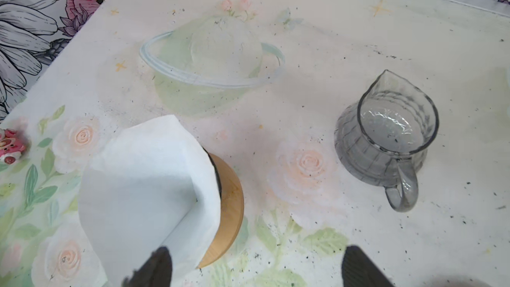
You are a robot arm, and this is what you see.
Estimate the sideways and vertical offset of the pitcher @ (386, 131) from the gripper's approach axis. Right 7.0 inches, then down 3.6 inches
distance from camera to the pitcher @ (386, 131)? 13.8 inches
